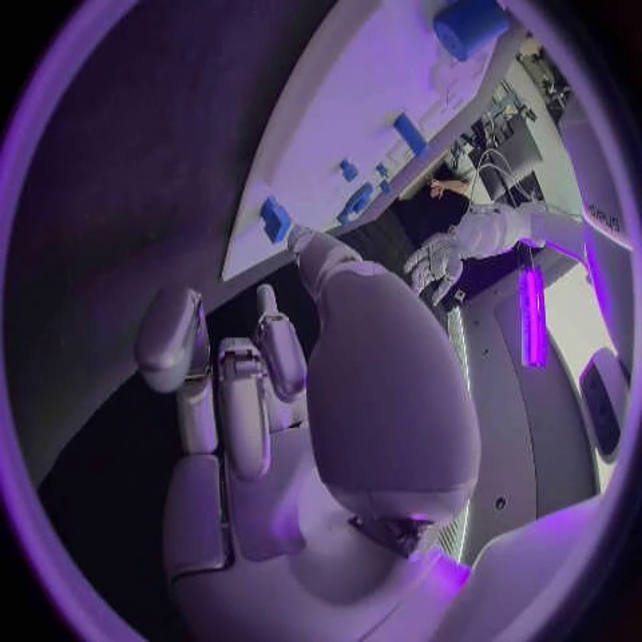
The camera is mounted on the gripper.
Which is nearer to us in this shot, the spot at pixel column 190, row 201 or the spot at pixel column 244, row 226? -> The spot at pixel column 190, row 201, I think.
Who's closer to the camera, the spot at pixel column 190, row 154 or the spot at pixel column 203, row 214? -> Should be the spot at pixel column 190, row 154.
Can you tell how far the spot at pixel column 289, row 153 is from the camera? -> Roughly 92 mm.
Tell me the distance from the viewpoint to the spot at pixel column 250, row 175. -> Close to 96 mm.
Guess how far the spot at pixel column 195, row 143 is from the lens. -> Close to 60 mm.
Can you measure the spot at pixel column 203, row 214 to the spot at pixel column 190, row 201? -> I'd say 17 mm.
